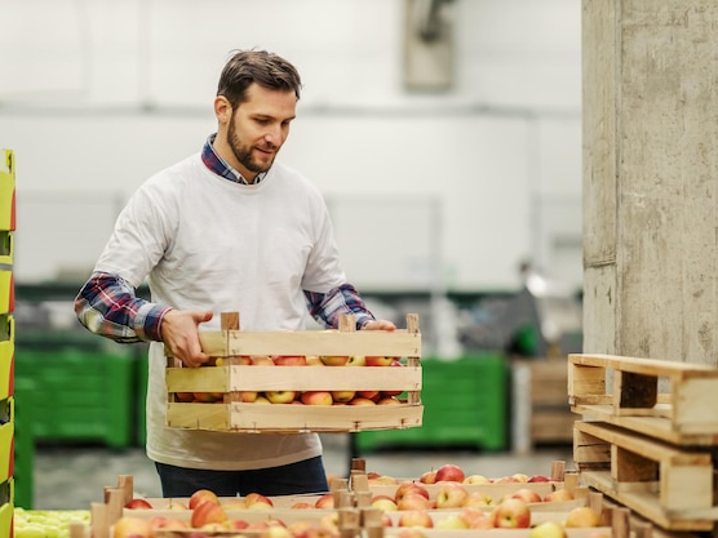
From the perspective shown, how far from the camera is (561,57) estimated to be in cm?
1425

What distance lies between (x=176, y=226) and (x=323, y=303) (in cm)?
58

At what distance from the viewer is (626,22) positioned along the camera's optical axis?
11.2ft

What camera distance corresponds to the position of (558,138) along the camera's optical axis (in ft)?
46.5

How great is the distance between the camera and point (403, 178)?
1401cm

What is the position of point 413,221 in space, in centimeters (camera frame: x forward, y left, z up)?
(1305, -67, 58)

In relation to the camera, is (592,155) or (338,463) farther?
(338,463)

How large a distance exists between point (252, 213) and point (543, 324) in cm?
863

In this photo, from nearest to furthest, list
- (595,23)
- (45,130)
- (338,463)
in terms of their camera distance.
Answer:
(595,23), (338,463), (45,130)

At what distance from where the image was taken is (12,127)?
1355 cm

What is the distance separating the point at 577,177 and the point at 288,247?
37.1 ft

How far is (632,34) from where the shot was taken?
3421 millimetres

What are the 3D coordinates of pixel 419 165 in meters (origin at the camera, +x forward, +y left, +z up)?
(14.01, -0.78, 1.35)

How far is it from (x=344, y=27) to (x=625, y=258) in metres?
11.1

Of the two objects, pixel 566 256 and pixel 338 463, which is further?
pixel 566 256

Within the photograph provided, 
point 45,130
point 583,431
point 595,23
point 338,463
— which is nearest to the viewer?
point 583,431

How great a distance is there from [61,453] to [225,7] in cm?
610

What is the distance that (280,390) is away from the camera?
281 centimetres

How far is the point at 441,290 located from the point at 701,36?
9.80 meters

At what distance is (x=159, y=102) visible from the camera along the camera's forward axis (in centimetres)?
1376

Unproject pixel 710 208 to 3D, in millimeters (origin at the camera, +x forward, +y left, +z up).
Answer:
(3415, -1118, 193)

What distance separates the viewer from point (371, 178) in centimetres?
1392

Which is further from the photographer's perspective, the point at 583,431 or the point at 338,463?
the point at 338,463
